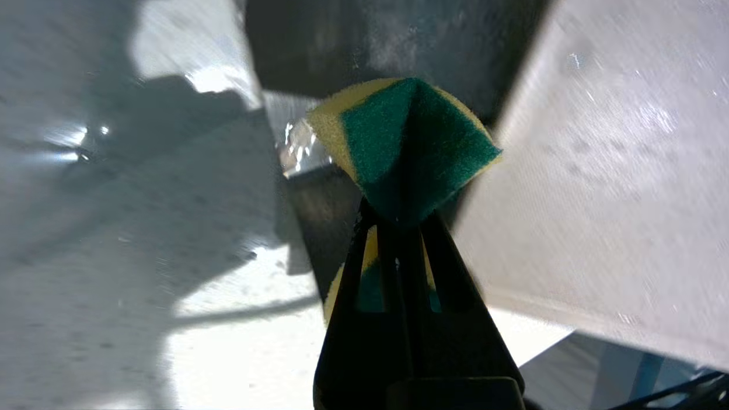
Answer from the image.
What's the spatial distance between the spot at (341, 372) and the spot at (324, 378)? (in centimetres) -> It's about 0.3 centimetres.
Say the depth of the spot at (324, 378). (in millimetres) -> The spot at (324, 378) sits about 69 millimetres away.
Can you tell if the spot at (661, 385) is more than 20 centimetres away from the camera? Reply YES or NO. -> YES
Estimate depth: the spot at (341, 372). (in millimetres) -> That's 69 millimetres.
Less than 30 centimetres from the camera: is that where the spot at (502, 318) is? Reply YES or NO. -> YES
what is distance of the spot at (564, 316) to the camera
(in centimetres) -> Close to 26.9 centimetres.
